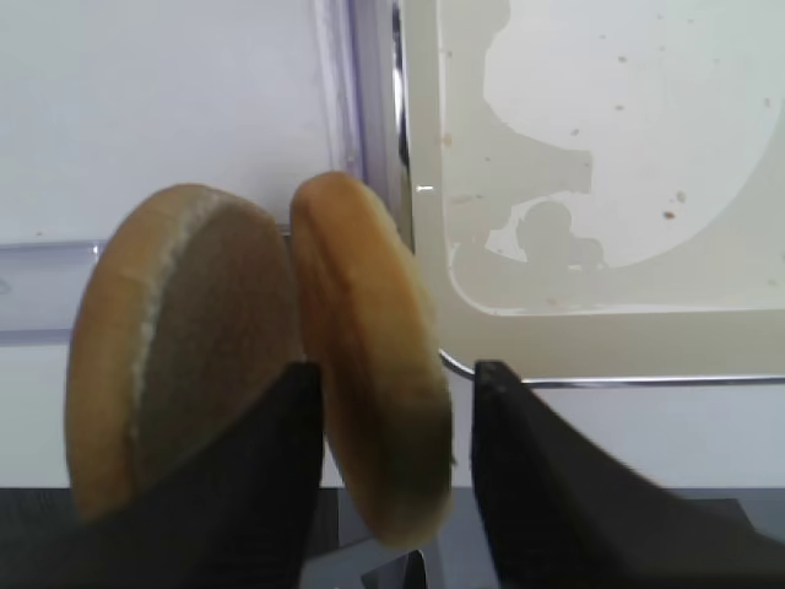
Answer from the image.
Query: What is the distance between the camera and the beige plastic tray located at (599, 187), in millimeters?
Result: about 174 mm
